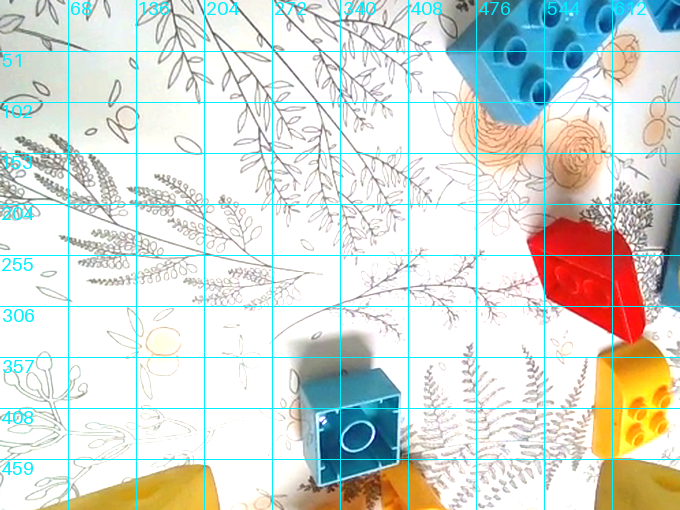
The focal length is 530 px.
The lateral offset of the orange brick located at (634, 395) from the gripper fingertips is 4 inches to the right.
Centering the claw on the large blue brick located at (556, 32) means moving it 2 inches to the right and 3 inches up.
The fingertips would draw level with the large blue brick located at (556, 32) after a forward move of 5 inches.
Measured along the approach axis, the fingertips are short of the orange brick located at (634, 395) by 5 inches.
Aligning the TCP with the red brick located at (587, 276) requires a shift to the right.
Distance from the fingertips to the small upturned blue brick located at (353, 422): 4 inches.
